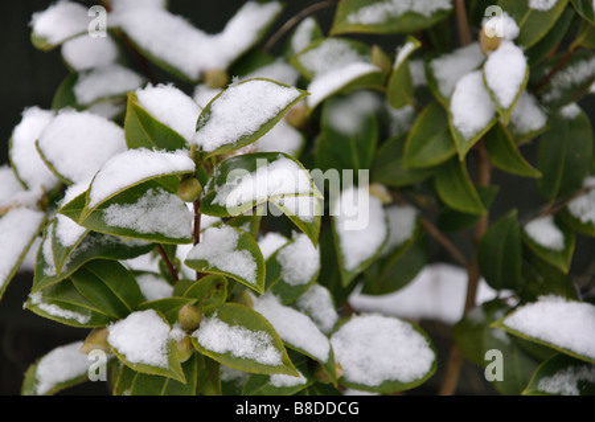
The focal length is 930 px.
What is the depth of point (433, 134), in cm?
69.0
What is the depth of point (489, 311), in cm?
72.5
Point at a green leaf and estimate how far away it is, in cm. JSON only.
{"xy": [234, 110], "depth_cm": 53.2}
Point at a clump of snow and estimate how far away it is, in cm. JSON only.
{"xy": [135, 171], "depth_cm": 49.8}
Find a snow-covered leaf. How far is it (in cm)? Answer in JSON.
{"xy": [241, 340], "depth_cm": 55.0}
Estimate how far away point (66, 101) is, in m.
0.758
